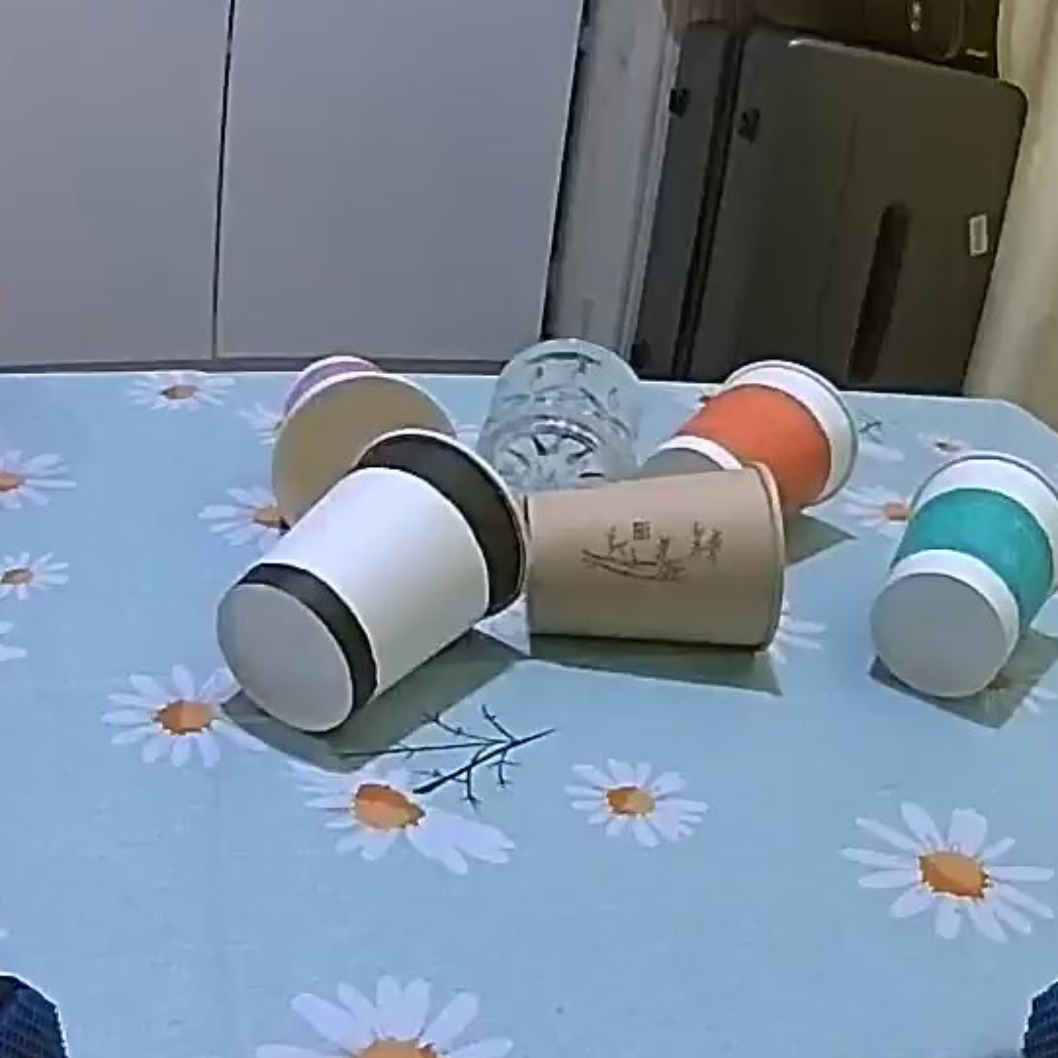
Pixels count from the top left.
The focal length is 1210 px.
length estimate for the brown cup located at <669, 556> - 8.8 cm.
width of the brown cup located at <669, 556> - 5.8 cm.
